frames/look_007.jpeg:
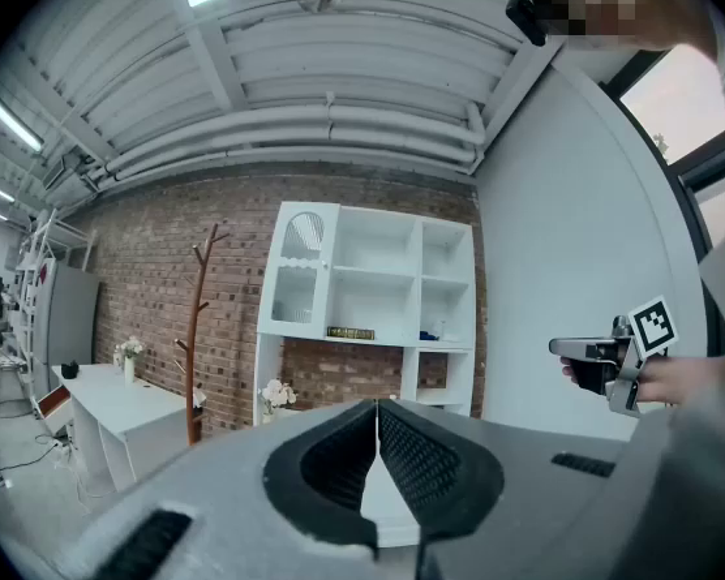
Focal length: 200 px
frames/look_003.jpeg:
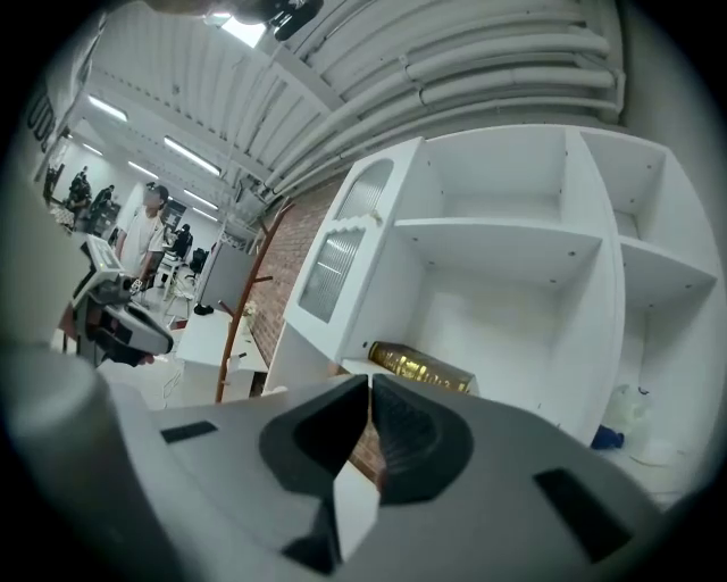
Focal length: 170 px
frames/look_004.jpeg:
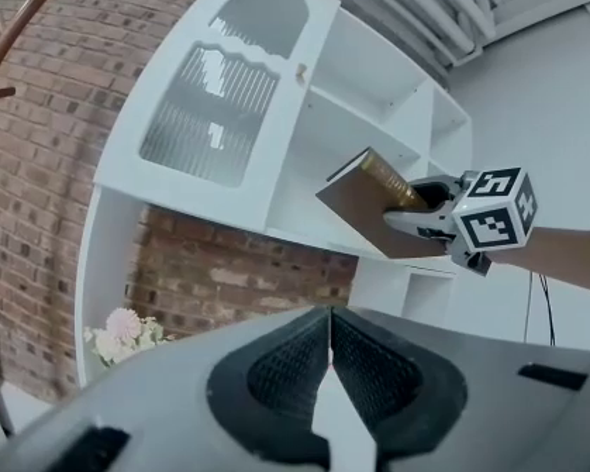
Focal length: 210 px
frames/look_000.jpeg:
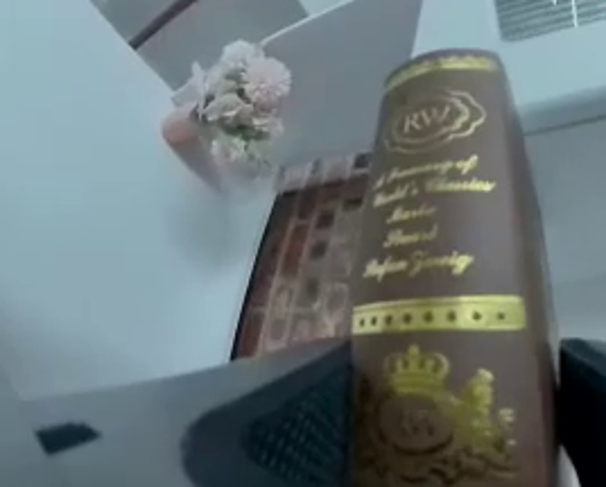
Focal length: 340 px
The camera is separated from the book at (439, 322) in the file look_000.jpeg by 78mm.
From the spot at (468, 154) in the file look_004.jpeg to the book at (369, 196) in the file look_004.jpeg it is 693mm.
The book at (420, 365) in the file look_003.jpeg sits 314mm from the camera.
